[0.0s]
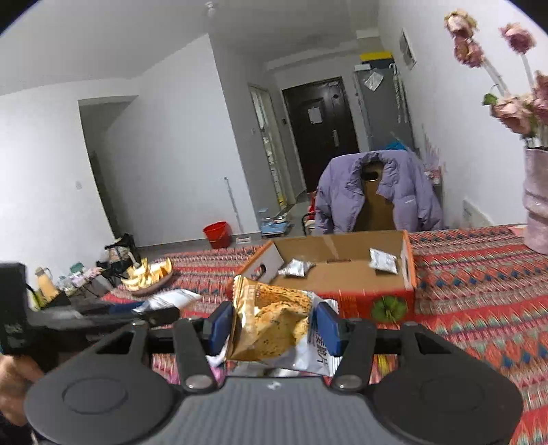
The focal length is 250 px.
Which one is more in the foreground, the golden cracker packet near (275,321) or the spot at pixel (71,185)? the golden cracker packet near (275,321)
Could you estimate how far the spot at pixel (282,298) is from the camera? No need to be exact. about 14cm
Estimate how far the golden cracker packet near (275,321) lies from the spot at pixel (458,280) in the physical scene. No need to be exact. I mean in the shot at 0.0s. about 44cm
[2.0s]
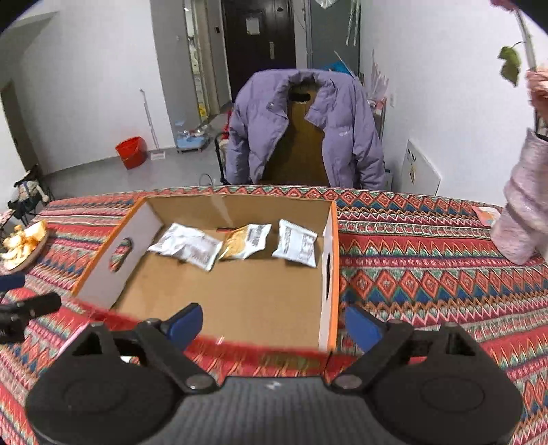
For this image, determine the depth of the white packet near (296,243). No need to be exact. about 35cm
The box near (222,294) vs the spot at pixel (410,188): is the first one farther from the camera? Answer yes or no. no
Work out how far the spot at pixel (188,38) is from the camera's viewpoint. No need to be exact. about 225cm
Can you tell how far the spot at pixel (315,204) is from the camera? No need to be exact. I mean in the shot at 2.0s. about 37cm
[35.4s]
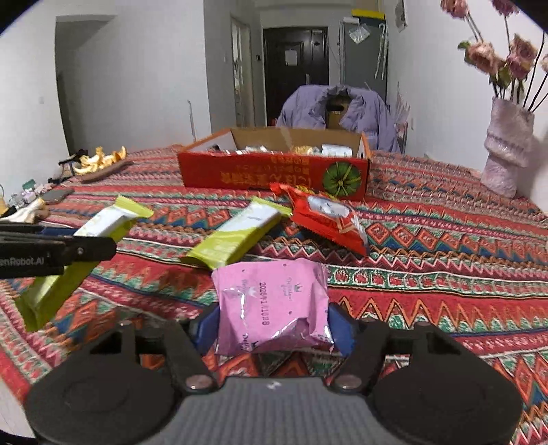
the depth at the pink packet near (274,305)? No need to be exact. about 13cm
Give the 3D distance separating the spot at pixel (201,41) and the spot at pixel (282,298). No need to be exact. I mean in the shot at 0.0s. about 339cm
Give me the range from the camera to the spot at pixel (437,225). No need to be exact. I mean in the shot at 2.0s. about 41cm
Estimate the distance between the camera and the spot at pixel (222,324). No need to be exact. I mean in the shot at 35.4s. about 12cm
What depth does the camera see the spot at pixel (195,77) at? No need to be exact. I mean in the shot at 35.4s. about 230cm
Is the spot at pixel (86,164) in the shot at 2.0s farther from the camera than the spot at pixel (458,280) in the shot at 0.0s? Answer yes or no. yes
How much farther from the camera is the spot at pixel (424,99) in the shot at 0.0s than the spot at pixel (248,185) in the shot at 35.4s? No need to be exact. 114cm
